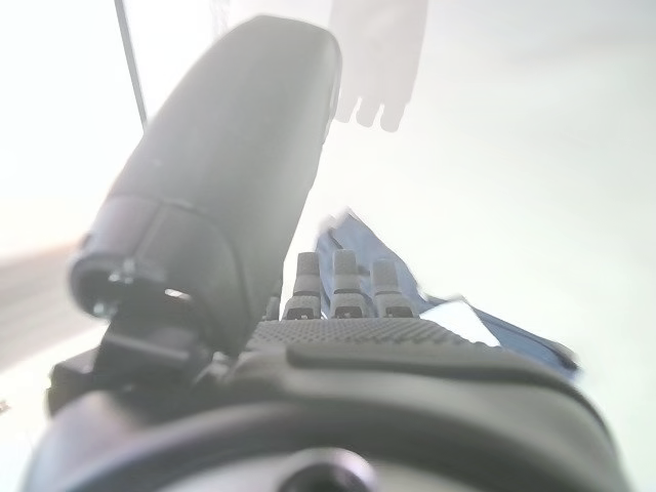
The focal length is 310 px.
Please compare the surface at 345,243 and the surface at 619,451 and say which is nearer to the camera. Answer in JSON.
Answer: {"value": "surface at 619,451"}
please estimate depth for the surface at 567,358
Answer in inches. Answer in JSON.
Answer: {"value_in": 12.4}
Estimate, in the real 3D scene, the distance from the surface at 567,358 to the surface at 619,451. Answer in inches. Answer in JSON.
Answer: {"value_in": 3.8}
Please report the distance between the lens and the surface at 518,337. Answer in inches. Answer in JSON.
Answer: {"value_in": 13.4}
